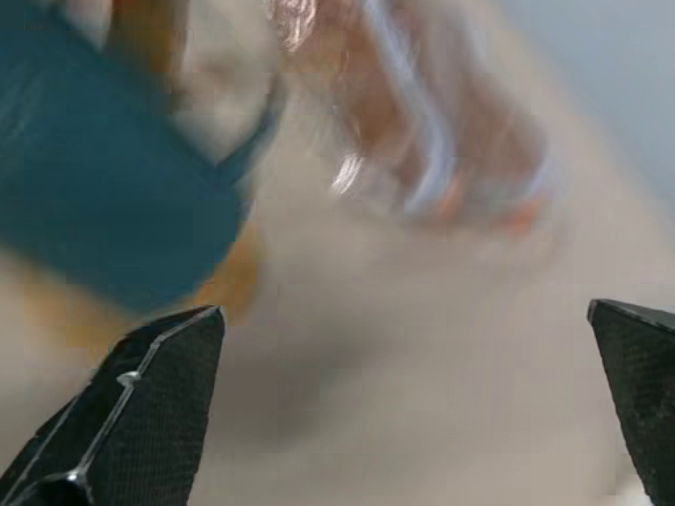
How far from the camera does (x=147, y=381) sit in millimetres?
69

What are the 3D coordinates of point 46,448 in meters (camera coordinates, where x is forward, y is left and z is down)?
(0.059, 0.033, 0.022)

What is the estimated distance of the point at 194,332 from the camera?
0.290 ft

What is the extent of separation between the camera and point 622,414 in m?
0.087

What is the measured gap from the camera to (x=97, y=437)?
60mm

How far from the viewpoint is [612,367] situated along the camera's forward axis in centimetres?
9.2

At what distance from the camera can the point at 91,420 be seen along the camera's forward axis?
0.204ft

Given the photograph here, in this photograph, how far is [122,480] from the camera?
0.204ft

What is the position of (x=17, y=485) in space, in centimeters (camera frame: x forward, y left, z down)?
(5.6, 3.4, 2.5)

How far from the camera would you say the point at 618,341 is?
0.090 metres

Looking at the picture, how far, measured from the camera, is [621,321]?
89mm
